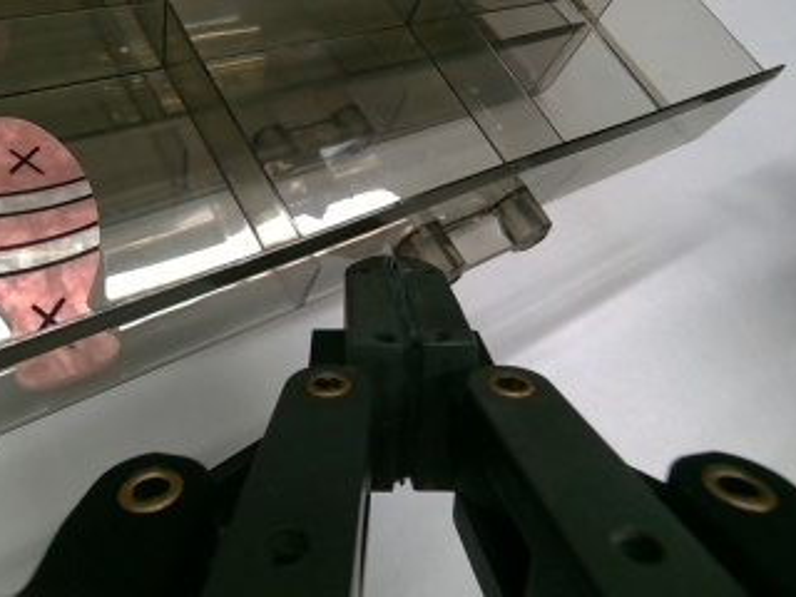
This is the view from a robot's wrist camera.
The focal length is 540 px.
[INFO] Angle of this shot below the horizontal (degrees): 55°
